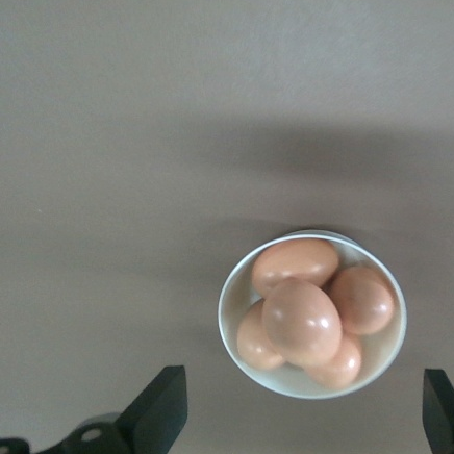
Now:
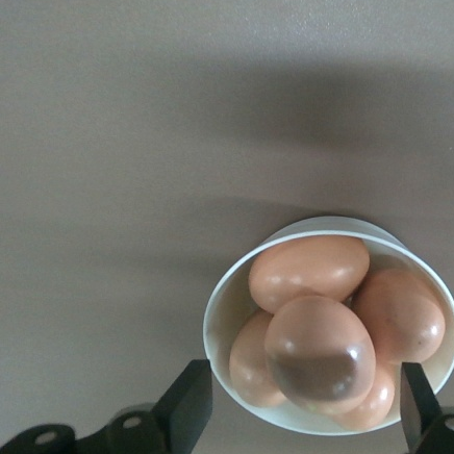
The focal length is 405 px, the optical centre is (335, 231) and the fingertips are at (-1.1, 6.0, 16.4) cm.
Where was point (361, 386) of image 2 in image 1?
[331, 348]
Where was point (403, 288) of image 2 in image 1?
[361, 277]
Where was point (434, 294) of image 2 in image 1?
[384, 281]
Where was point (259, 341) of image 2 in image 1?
[259, 318]
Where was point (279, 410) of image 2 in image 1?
[274, 375]
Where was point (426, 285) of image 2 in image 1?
[378, 275]
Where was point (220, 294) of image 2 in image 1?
[230, 284]
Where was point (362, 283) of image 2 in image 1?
[334, 275]
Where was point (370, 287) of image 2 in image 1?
[339, 278]
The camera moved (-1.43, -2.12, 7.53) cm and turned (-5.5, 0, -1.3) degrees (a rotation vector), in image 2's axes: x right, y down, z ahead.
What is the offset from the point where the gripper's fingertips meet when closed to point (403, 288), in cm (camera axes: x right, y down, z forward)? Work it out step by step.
Same point in image 1: (361, 277)
Lens distortion: small
Without the rotation = (361, 277) rotated by (5.5, 0, 1.3) degrees = (360, 239)
Shift in y = 239 - 288 = -49 px
Pixels from centre = 239 - 231 = 8 px
Depth = (focal length * move down - pixels from centre * move ahead) / shift = (405 * (-2.12) - 8 * 7.53) / (-49) = (-858.6 - 60.24) / (-49) = -918.84 / (-49) = 18.8 cm
Right of the camera = (x - centre x) * depth / focal length = (403 - 335) * 18.8 / 405 = 3.2 cm
Down from the camera = (y - centre y) * depth / focal length = (288 - 231) * 18.8 / 405 = 2.6 cm
Offset = (right, down, depth) - fingertips = (3.2, 2.6, 18.8) - (-1.1, 6.0, 16.4) = (4.3, -3.4, 2.4) cm
Would closing now pinch that exact spot? no
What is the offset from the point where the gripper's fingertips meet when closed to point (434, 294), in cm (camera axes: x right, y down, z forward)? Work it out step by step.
Same point in image 1: (384, 281)
Lens distortion: small
Without the rotation = (384, 281) rotated by (5.5, 0, 1.3) degrees = (383, 243)
Shift in x = 383 - 434 = -51 px
Pixels from centre = 383 - 335 = 48 px
Depth = (focal length * move right - pixels from centre * move ahead) / shift = (405 * (-1.43) - 48 * 7.53) / (-51) = (-579.15 - 361.44) / (-51) = -940.59 / (-51) = 18.4 cm
Right of the camera = (x - centre x) * depth / focal length = (434 - 335) * 18.4 / 405 = 4.5 cm
Down from the camera = (y - centre y) * depth / focal length = (294 - 231) * 18.4 / 405 = 2.9 cm
Offset = (right, down, depth) - fingertips = (4.5, 2.9, 18.4) - (-1.1, 6.0, 16.4) = (5.6, -3.1, 2.0) cm
Would closing now pinch that exact spot? no
